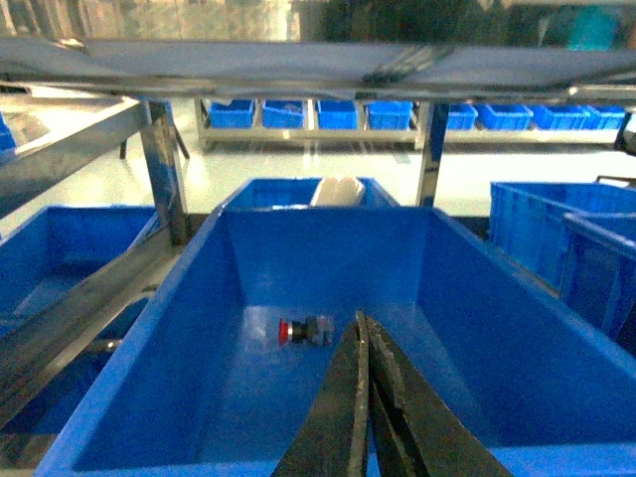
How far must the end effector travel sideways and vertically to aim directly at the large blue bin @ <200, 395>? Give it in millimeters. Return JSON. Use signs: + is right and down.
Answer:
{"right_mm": -140, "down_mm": 282}
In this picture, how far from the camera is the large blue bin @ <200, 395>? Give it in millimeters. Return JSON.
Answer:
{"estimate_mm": 424}
